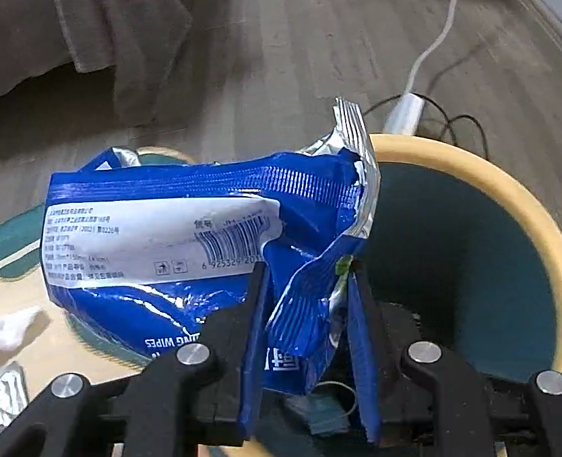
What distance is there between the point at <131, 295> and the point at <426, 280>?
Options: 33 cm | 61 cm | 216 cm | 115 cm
33 cm
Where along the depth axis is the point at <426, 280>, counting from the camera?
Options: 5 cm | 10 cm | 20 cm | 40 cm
40 cm
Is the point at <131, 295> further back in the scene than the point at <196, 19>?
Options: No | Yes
No
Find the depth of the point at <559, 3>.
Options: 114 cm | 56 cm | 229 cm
56 cm
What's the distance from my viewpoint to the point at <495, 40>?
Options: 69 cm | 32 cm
69 cm
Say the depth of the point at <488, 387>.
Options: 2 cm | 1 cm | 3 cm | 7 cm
7 cm
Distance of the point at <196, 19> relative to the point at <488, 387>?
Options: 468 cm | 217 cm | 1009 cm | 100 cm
100 cm
